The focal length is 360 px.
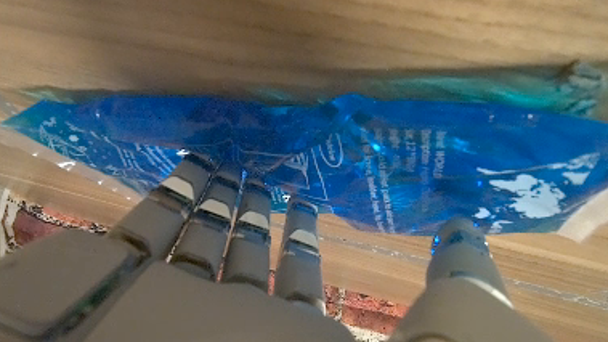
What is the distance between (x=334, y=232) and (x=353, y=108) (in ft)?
0.588

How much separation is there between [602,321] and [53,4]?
462 millimetres

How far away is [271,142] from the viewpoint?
129 mm

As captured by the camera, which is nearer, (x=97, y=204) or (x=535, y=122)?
(x=535, y=122)

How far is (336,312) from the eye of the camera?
0.558 meters

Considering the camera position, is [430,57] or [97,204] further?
[97,204]

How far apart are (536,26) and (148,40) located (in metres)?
0.117

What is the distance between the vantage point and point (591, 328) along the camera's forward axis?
0.379 metres

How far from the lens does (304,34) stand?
10.9 centimetres

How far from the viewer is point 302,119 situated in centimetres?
12.6

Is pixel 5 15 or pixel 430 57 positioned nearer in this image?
pixel 430 57

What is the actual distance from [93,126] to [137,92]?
0.026 metres

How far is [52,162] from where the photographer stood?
0.303 meters

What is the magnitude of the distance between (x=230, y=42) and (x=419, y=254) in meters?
0.223

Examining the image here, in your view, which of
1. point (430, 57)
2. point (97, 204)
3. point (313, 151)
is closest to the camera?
point (430, 57)

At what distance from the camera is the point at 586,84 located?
10.3cm

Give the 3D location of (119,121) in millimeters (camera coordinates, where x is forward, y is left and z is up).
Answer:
(148, 79, 19)

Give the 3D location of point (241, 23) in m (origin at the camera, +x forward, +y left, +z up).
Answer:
(0.111, 0.020, 0.041)

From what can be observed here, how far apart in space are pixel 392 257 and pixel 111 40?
25.9 cm

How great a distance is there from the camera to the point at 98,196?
369 millimetres

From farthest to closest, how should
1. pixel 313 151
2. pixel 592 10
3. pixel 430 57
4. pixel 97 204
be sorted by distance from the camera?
pixel 97 204, pixel 313 151, pixel 430 57, pixel 592 10

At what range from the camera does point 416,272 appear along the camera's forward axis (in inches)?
13.20

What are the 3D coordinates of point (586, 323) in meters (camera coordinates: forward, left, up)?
(0.365, -0.277, -0.141)
